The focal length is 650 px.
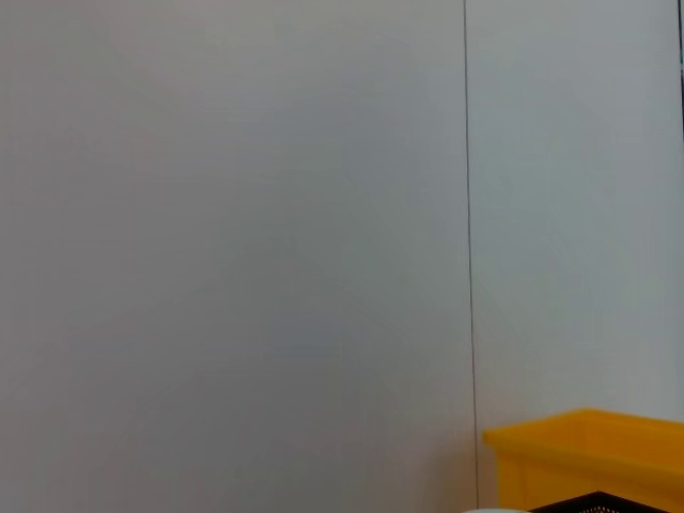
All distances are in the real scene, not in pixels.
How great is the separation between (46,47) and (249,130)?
0.434 ft

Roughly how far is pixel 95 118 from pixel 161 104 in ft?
0.142

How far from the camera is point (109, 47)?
394 millimetres

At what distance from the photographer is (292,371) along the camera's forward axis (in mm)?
460

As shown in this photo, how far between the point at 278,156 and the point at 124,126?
10.8 centimetres

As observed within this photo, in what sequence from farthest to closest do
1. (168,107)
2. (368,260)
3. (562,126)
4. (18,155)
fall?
(562,126) > (368,260) > (168,107) > (18,155)

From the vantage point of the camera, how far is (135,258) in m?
0.396

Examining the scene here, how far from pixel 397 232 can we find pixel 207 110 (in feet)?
0.594

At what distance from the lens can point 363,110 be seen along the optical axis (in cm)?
50.9

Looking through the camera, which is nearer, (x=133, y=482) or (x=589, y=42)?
(x=133, y=482)

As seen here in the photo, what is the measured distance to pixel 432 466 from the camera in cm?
54.1

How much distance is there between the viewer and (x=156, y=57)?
0.411 metres

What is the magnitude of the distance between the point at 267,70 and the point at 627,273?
19.17 inches

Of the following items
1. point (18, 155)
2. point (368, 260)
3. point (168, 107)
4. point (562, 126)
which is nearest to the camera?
point (18, 155)

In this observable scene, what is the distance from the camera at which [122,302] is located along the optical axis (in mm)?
390

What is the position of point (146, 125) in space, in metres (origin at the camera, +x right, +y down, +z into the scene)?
(-0.116, -0.083, 0.404)

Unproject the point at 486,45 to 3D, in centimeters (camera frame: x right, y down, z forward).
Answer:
(13.9, -19.6, 60.2)

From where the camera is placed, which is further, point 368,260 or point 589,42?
point 589,42

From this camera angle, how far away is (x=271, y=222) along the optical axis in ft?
1.490

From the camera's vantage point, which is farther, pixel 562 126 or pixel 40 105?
pixel 562 126

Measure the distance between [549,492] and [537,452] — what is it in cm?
2.8

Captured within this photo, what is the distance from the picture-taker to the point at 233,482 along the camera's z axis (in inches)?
16.90

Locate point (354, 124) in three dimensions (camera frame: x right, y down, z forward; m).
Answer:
(0.015, -0.104, 0.503)
